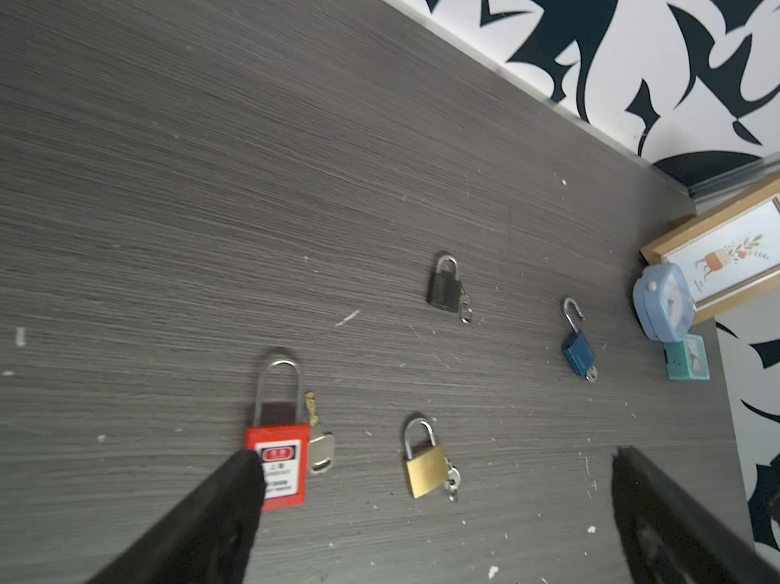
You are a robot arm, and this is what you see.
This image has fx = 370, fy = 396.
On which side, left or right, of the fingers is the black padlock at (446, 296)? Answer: right
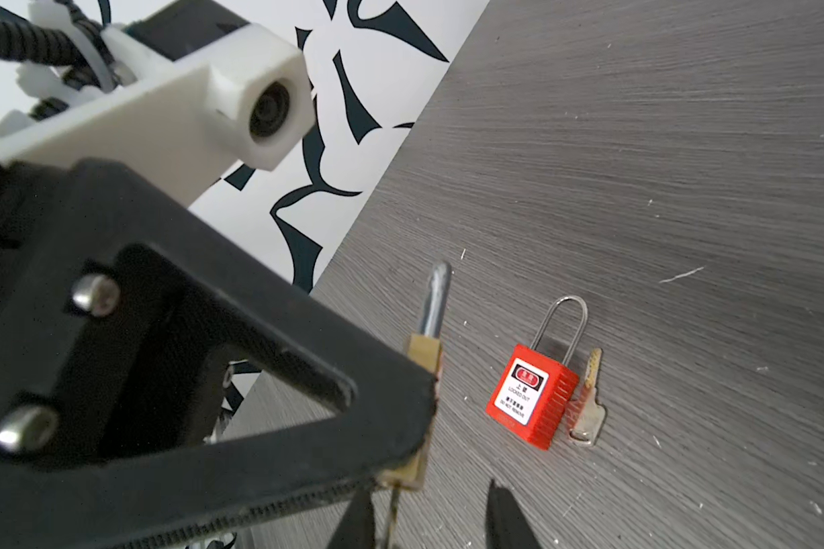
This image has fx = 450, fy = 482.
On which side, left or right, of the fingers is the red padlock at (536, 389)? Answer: right
